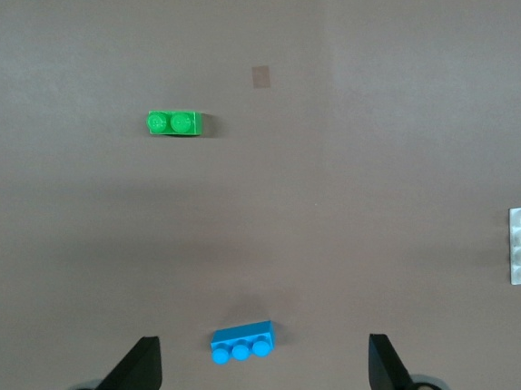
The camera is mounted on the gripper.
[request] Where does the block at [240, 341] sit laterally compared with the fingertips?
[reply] left by 64 millimeters
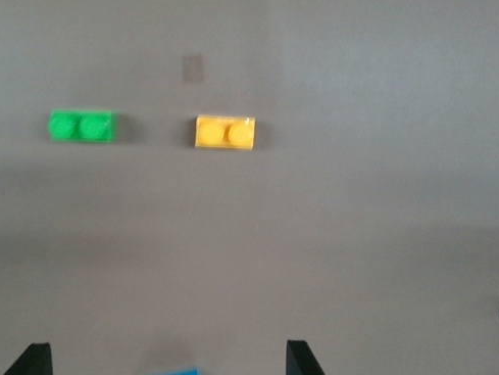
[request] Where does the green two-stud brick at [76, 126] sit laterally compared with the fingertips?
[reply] left by 114 millimeters
